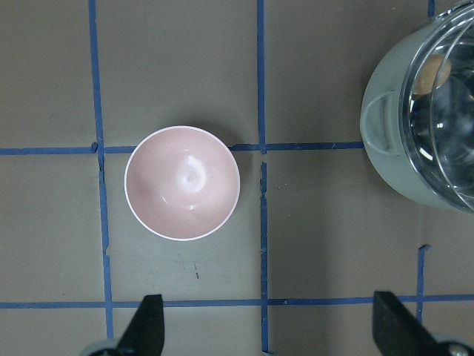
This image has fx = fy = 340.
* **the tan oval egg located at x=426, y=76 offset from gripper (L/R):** 0.22 metres to the right.
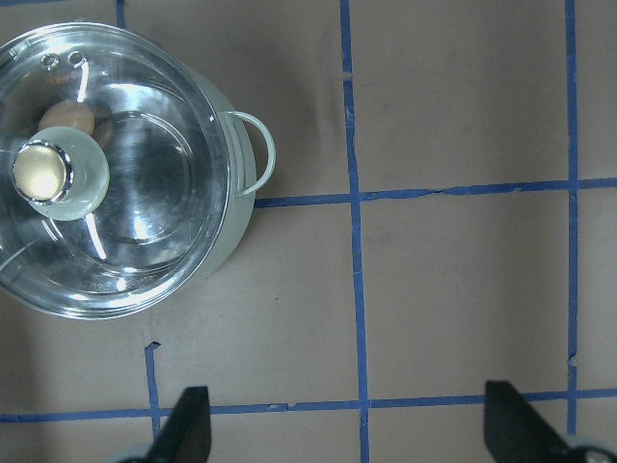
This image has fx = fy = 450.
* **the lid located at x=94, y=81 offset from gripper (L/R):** 0.22 metres to the left.
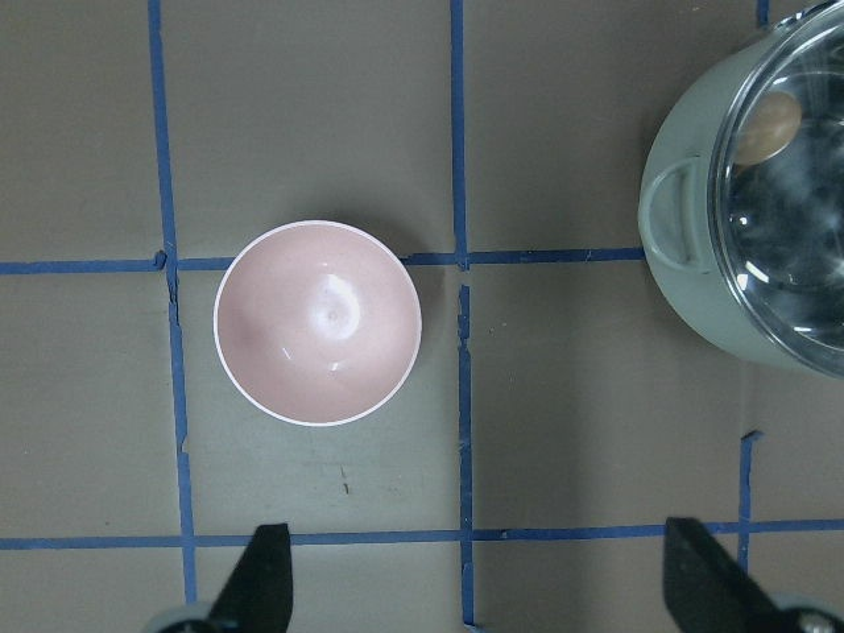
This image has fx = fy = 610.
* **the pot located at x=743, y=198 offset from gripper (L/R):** 0.22 metres to the right.
